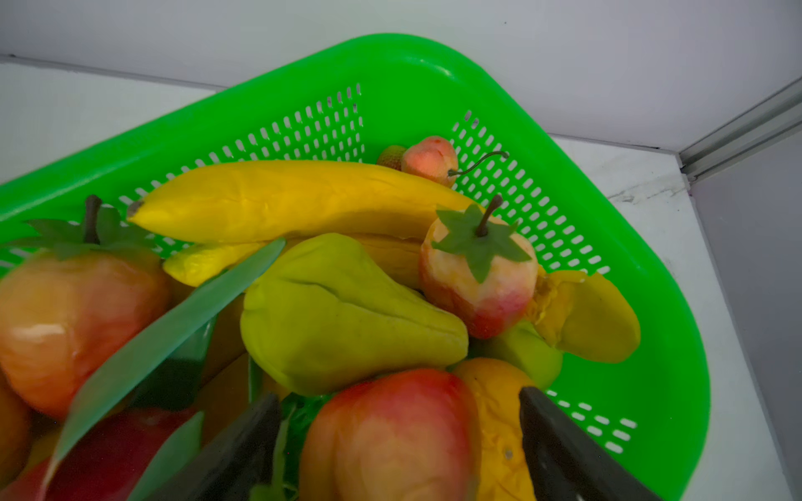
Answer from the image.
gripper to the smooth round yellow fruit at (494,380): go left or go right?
right

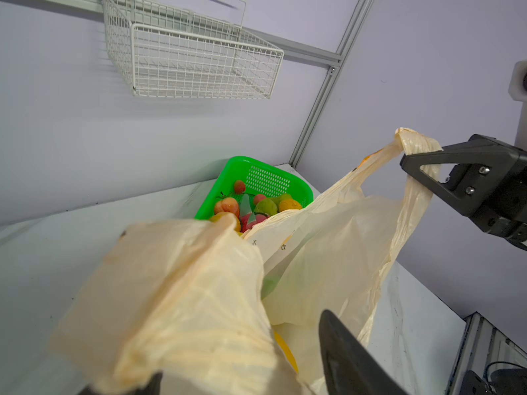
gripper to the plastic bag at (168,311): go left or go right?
left

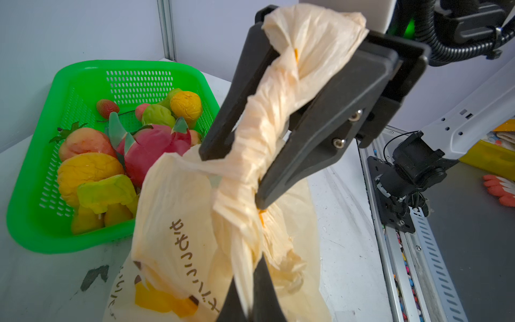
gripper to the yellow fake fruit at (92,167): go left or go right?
left

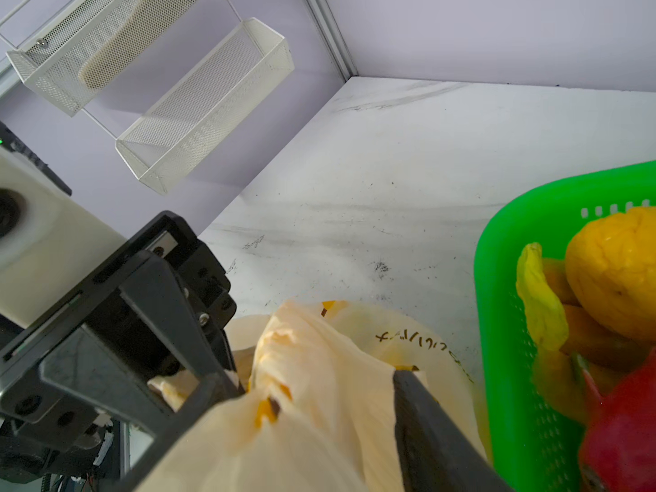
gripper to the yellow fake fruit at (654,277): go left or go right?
right

